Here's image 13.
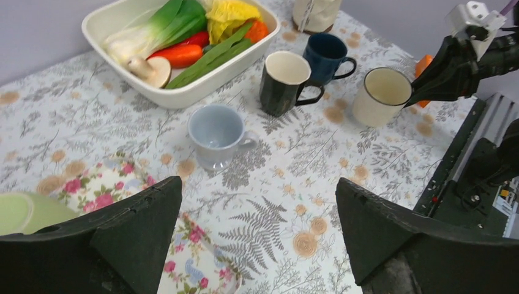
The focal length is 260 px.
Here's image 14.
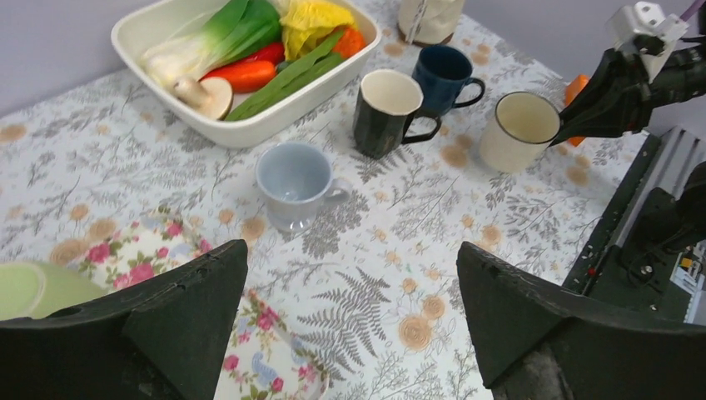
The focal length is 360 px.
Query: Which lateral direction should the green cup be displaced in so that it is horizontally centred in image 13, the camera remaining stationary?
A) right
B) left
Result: A
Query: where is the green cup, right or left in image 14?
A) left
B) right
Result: A
